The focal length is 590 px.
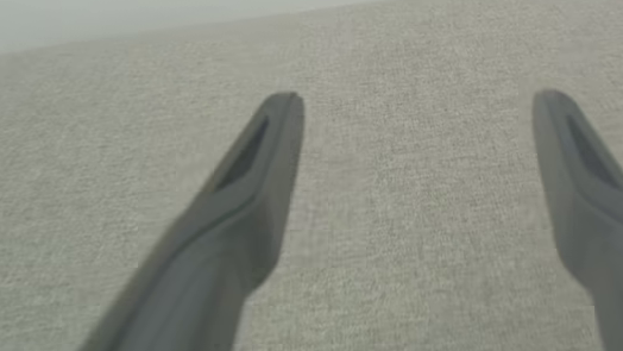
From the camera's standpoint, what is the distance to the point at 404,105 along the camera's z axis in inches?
11.26

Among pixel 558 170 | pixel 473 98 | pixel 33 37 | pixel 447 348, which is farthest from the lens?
pixel 33 37

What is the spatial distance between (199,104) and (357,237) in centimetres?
14.0

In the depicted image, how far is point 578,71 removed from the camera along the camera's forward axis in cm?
27.3

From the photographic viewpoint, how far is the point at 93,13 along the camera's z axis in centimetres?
60.4

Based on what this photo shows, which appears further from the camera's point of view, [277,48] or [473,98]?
[277,48]

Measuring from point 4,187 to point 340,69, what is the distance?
0.17m

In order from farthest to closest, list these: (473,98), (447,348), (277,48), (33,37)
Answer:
1. (33,37)
2. (277,48)
3. (473,98)
4. (447,348)

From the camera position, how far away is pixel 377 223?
23.3 centimetres

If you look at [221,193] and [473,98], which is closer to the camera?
[221,193]

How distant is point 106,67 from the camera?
393mm

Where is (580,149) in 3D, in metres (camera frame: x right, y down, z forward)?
(0.041, -0.003, 0.084)

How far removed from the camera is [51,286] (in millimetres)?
253

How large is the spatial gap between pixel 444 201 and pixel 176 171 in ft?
0.41

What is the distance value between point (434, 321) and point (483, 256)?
0.03m

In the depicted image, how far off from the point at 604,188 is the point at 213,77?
29.7cm

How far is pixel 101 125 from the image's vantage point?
0.33m

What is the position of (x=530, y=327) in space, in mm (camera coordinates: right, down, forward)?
(70, 49, 186)

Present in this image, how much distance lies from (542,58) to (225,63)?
0.618 ft

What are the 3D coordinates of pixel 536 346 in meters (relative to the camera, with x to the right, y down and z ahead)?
(0.070, 0.054, 0.182)

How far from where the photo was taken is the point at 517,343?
18.5 centimetres

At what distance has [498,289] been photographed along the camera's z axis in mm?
199

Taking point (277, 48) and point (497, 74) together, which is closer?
point (497, 74)
